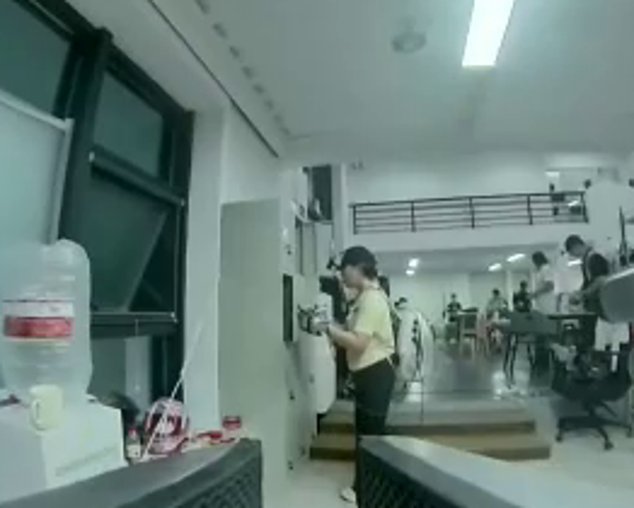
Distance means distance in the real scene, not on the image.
The segment joining the spot at pixel 451,119 and the spot at pixel 209,158 has a length of 2.2 m.
Judging by eye, the spot at pixel 315,90 is 2.8 m from the camera.
The spot at pixel 477,218 sits 4.8 m from the camera.
From the lens, the spot at pixel 323,76 is about 2.6 m away.
